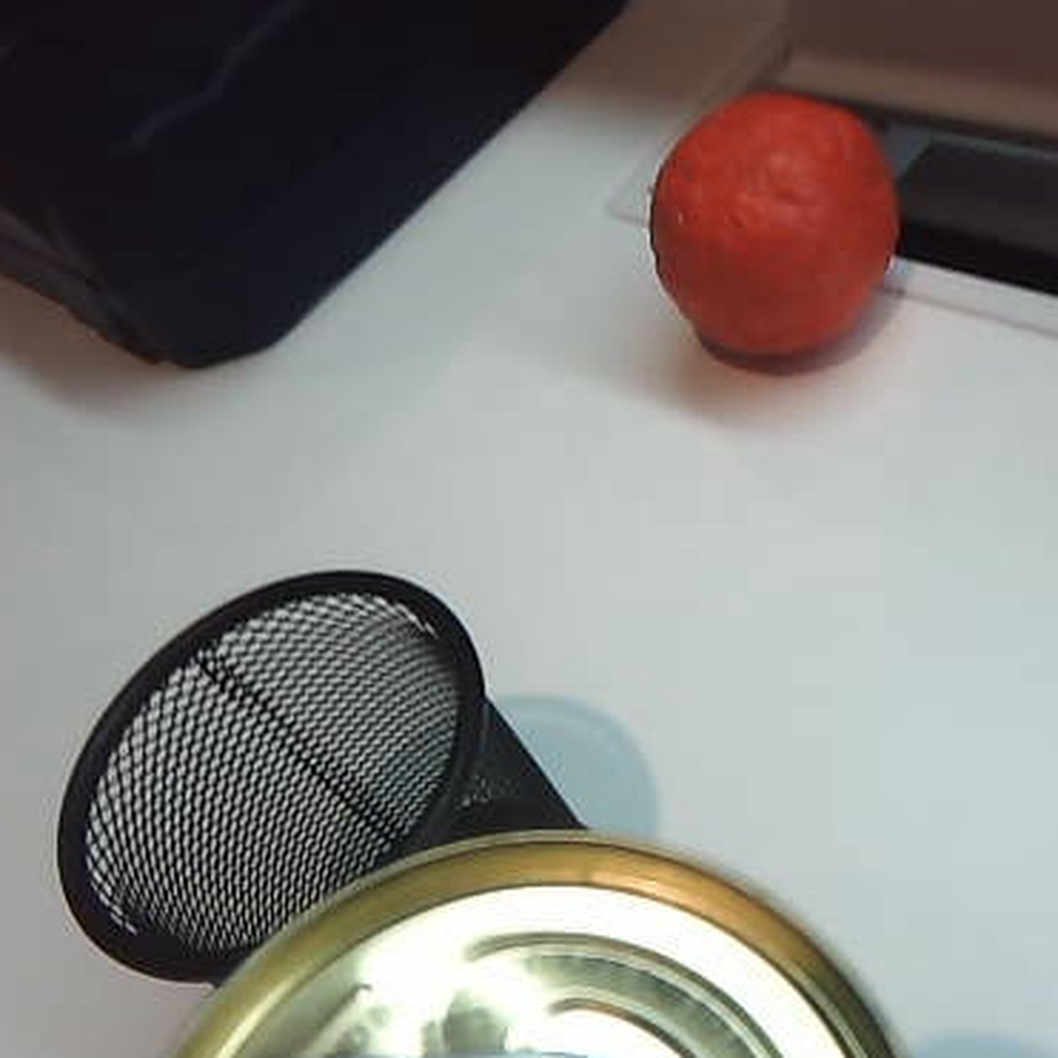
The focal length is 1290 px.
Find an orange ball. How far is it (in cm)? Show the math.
Location: (774, 212)
Endpoints: (651, 225), (896, 225)
Span in pixels = 896 − 651 = 245 px
True span ≈ 7.1 cm
Depth = focal length × true span ÷ span in pixels = 1290 × 7.1 ÷ 245 = 37.4 cm
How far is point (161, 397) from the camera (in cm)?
51.4
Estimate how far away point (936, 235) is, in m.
0.425
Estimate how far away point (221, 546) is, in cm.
45.0
